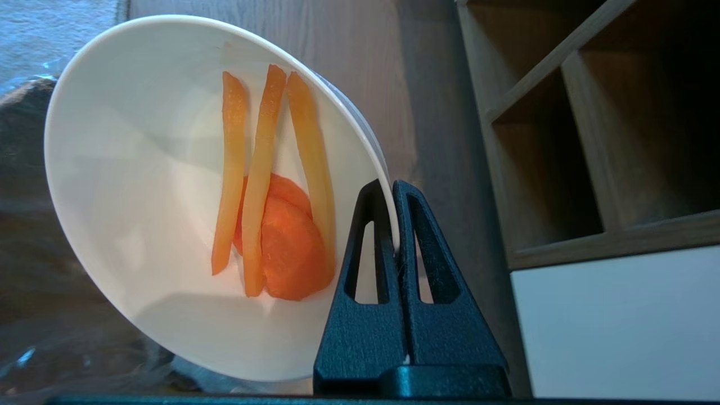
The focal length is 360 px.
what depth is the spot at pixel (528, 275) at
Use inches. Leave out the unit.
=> 16.1
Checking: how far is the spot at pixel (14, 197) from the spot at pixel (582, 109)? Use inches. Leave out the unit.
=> 16.9
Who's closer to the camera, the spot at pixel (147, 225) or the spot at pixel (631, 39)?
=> spot at pixel (147, 225)
